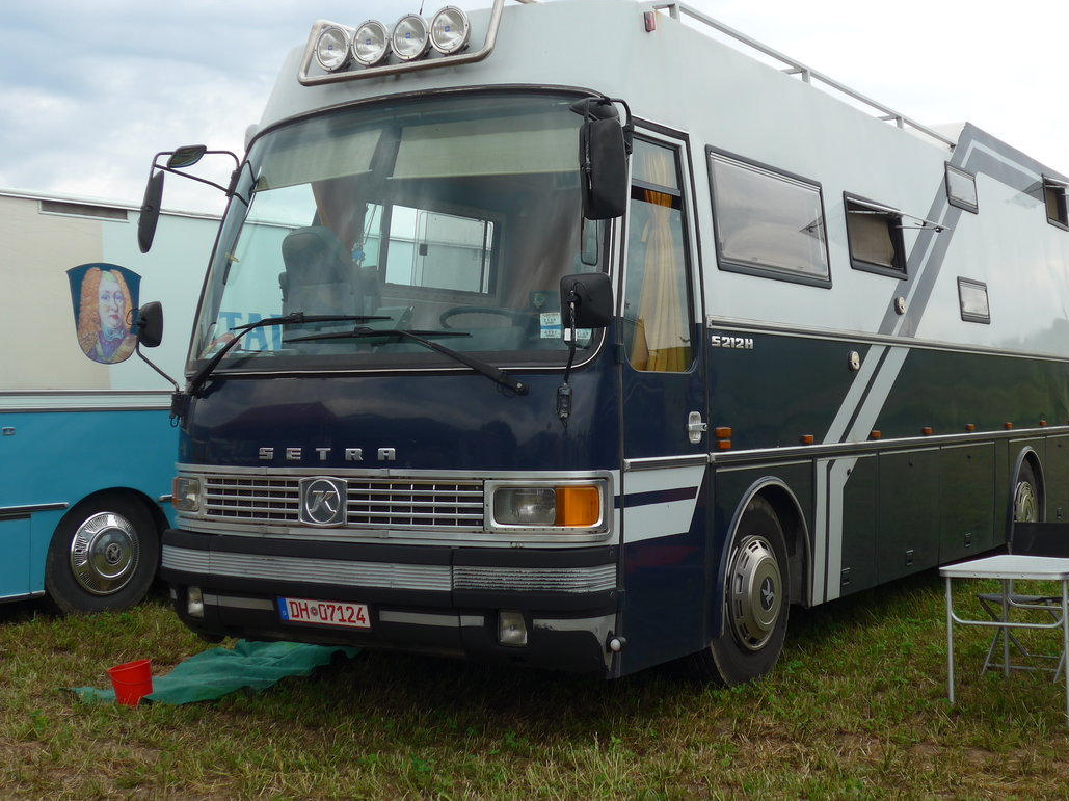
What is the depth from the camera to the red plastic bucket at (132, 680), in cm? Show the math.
Edges: (133, 660), (133, 706)
True size parallel to the image plane ~ 22.3 cm
Size in pixels = 706 - 660 = 46 px
Focal length ~ 1260 px
Depth = focal length * true size / size in pixels = 1260 * 22.3 / 46 = 610.8 cm
